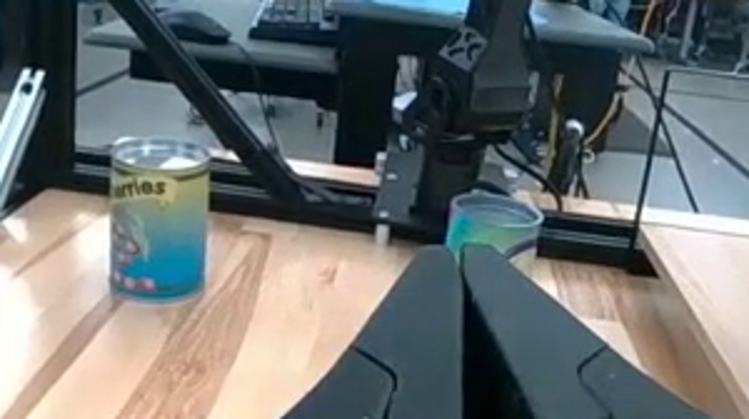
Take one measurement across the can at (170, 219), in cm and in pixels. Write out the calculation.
Real size ≈ 6.7 cm
Opposite edges: (111, 219), (208, 219)
Size in the image = 208 - 111 = 97 px
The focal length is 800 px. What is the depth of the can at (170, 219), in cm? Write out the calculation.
Depth = focal length × real size / size in the image = 800 × 6.7 / 97 = 55.3 cm
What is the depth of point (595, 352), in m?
0.073
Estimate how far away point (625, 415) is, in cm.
6.1
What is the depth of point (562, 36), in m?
1.175
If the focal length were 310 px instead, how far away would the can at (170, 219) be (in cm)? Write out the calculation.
Depth = focal length × real size / size in the image = 310 × 6.7 / 97 = 21.4 cm
